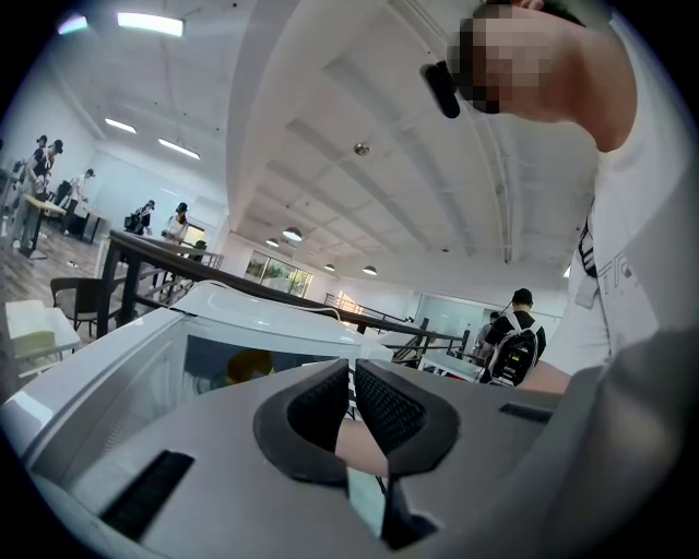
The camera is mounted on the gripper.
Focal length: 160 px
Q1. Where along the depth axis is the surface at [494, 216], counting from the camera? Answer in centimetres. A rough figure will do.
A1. Around 278 cm

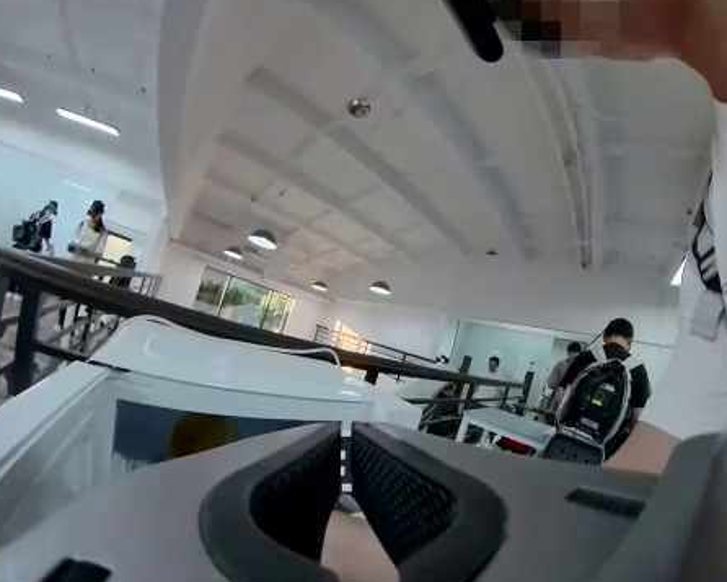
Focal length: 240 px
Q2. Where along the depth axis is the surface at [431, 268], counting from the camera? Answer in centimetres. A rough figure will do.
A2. Around 629 cm

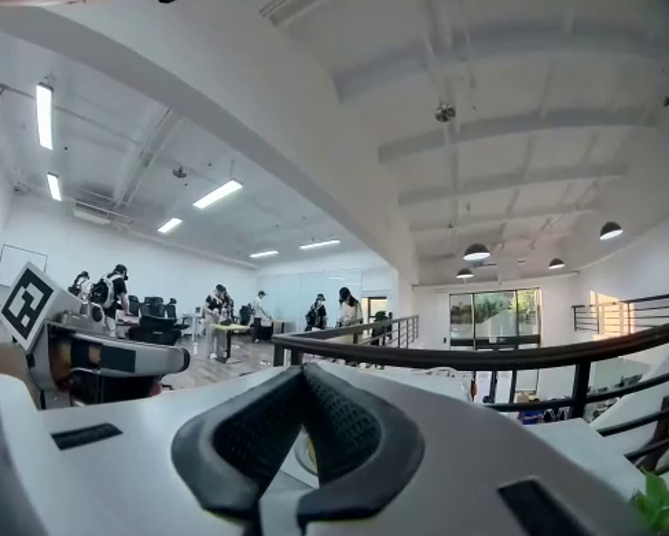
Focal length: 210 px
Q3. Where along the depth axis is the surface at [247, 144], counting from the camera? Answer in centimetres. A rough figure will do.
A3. Around 112 cm

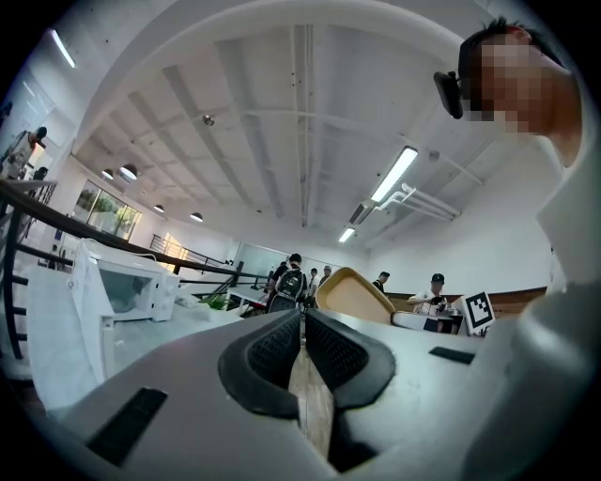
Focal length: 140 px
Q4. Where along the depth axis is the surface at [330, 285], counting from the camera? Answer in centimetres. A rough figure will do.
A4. Around 33 cm

